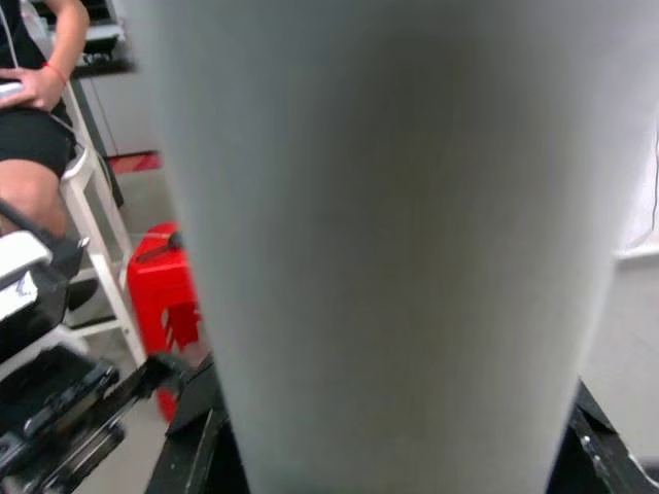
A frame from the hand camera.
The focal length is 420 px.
[request] Give me the range from the camera to the spot at pixel (1, 456). Answer in centimeters. Just the number.
[reply] 16.2
[request] Give me the range from the camera to the spot at pixel (527, 42). Answer in centimeters. Just the number.
[reply] 3.5
[request] Give me the range from the camera to the spot at pixel (131, 291). Answer in centimeters. Just the number.
[reply] 91.3
[request] Give me the range from the camera to the spot at pixel (92, 386). Answer in centimeters. Just the number.
[reply] 18.3
[request] Give me the range from the camera to the spot at pixel (583, 467). Answer in centimeters. Just the number.
[reply] 6.2
